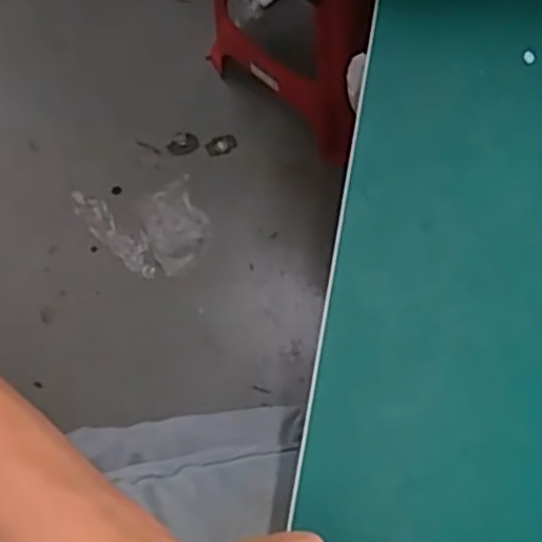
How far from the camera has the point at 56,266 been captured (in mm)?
1226

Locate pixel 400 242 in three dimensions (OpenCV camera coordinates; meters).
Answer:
(0.068, -0.015, 0.388)

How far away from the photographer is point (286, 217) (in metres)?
1.190

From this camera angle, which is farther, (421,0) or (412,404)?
(421,0)

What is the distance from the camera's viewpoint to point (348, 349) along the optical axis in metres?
0.363

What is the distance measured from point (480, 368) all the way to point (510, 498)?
0.062m

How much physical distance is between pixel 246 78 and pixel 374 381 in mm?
931

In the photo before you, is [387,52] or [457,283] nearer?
[457,283]

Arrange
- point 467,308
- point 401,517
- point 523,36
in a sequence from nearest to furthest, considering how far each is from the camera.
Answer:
point 401,517 → point 467,308 → point 523,36

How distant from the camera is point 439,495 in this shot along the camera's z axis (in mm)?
336

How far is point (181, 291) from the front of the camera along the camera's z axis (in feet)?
3.851

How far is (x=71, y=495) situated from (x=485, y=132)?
280mm

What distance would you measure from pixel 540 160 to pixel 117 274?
0.892m

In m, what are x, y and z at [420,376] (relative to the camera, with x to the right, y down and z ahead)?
(0.073, 0.051, 0.358)

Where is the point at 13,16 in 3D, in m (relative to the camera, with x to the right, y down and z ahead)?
(-0.511, -0.509, 1.575)

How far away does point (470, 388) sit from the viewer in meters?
0.354

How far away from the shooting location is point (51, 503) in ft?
1.123

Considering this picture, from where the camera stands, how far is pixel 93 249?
122.6 cm

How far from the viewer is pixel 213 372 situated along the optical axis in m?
1.126

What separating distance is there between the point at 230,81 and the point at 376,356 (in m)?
0.954

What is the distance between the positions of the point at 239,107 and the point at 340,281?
2.994 ft

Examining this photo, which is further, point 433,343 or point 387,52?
point 387,52

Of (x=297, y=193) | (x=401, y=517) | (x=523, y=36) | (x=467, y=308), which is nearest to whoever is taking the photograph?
(x=401, y=517)
